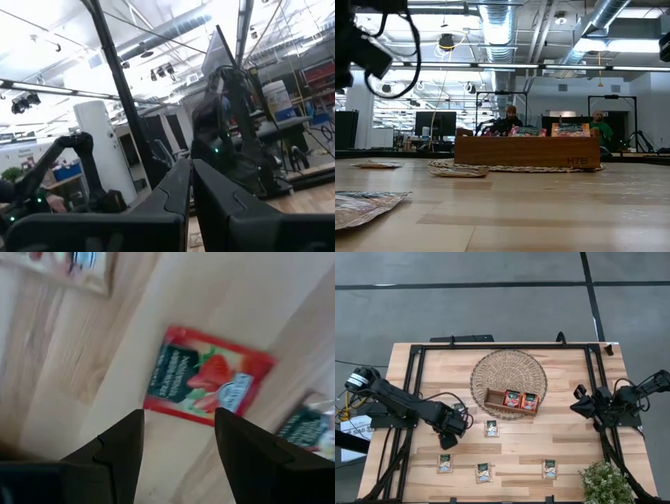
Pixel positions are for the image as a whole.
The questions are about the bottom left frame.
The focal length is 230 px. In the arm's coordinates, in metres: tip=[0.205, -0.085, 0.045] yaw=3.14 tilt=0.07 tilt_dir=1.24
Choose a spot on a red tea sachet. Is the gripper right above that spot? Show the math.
Red tea sachet: at (206, 377)
Going straight down, the gripper lands at: (176, 375)
Gap right in the picture ≈ 0.021 m
Gap up in the picture ≈ -0.002 m
Picture right, in the arm's axes = (cos(yaw), sin(yaw)) = (cos(3.14), sin(3.14)) = (-1.000, 0.002)
Picture up, in the arm's axes = (-sin(yaw), cos(yaw)) = (-0.002, -1.000)
Move = gap right × picture right + gap up × picture up = 0.021 × (-1.000, 0.002) + (-0.002) × (-0.002, -1.000) = (-0.021, 0.002) m
Target = tip + move = (0.205, -0.085) + (-0.021, 0.002) = (0.184, -0.083) m
Length of the move = √((-0.021)² + 0.002²) = 0.021 m
Lined up (within 0.02 m)? 0.021 ≥ 0.02, so no
